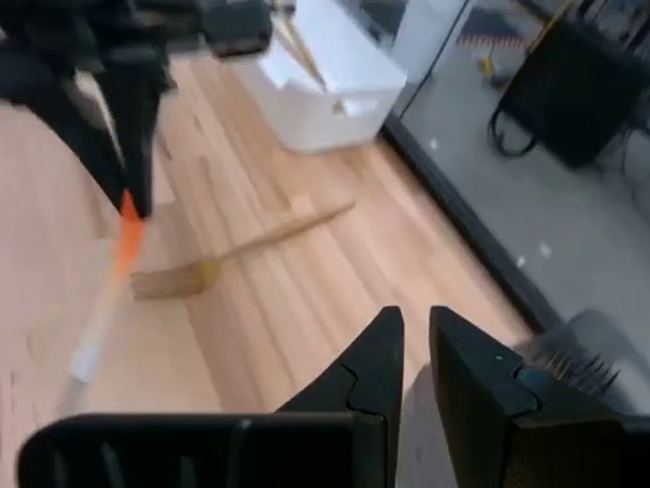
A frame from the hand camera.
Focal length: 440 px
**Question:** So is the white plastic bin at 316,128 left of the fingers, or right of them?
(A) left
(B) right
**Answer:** A

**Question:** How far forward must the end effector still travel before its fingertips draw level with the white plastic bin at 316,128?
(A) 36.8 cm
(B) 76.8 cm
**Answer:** A

